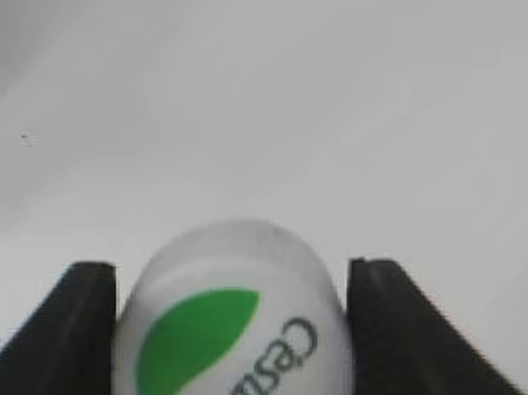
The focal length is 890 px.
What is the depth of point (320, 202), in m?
0.352
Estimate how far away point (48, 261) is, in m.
0.338
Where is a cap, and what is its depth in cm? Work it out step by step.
Position in the image: (229, 374)
Endpoints: (113, 356), (351, 356)
Size in the image = 351 - 113 = 238 px
Actual size ≈ 3.0 cm
Depth = focal length × actual size / size in the image = 890 × 3.0 / 238 = 11.2 cm
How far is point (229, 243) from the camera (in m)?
0.113
